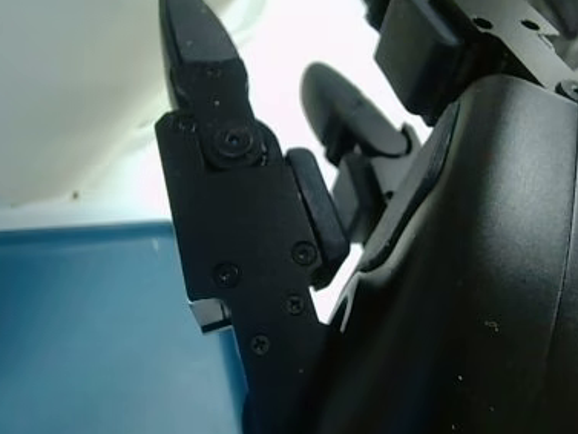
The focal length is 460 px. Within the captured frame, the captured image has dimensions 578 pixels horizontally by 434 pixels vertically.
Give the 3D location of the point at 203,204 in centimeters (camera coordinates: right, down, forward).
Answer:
(-1.5, -0.2, 8.2)

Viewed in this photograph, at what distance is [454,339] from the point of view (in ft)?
0.184

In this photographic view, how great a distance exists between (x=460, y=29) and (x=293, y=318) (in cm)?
6.6

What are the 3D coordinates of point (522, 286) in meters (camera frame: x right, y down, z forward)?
(0.030, 0.009, 0.058)

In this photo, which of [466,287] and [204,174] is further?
[204,174]

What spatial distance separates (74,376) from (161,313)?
0.047 meters

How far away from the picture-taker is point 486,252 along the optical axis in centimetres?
5.9

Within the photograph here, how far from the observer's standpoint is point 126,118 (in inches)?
7.34

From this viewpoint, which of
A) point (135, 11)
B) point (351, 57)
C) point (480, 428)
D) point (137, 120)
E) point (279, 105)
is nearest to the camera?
point (480, 428)

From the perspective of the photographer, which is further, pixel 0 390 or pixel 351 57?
pixel 351 57

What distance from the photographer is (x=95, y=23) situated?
132mm

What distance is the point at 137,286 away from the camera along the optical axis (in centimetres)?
24.9

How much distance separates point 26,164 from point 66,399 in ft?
0.331

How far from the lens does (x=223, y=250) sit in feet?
0.260

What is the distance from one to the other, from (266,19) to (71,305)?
279 millimetres

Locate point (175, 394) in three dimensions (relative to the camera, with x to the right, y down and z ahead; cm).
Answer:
(-5.5, 8.7, 24.1)

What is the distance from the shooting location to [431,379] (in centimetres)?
5.6

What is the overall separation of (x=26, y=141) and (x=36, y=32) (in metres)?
0.060

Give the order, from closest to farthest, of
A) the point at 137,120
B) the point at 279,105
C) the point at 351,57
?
the point at 137,120, the point at 279,105, the point at 351,57

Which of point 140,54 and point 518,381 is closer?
point 518,381

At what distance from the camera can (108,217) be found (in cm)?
25.9

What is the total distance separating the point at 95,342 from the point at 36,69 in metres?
0.130

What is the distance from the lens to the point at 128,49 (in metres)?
0.142
